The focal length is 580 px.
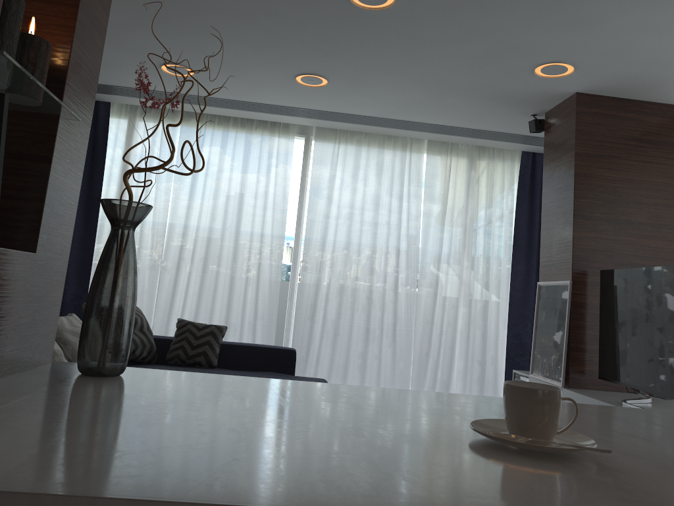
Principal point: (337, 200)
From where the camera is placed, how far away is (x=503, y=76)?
402 centimetres

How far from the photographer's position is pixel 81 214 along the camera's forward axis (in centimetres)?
531

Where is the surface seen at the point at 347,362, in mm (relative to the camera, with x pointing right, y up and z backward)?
(94, -1482, -5336)

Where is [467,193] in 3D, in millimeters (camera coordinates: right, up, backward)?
(1276, 75, -5678)

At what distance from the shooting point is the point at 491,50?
3.63 metres

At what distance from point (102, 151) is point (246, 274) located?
5.77 ft

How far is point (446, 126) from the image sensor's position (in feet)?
17.1

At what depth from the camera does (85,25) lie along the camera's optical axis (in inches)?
47.5

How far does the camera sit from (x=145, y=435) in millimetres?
722

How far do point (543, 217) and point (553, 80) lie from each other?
3.52ft

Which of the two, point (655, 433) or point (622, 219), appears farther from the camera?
point (622, 219)

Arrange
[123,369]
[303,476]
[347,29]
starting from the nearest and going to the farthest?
[303,476] < [123,369] < [347,29]

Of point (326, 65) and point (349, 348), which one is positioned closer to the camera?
point (326, 65)

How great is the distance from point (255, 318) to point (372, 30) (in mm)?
2952

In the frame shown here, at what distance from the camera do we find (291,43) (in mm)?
3804

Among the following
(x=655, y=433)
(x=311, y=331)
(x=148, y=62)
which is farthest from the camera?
(x=311, y=331)

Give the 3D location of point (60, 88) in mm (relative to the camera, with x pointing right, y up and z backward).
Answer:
(-539, 219, -1135)

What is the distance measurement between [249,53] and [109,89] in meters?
1.74

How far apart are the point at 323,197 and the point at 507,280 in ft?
6.40

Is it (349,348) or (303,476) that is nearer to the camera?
(303,476)

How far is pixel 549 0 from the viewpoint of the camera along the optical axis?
3.00 m

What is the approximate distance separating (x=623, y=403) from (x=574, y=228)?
1195mm

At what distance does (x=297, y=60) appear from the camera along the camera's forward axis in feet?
13.3
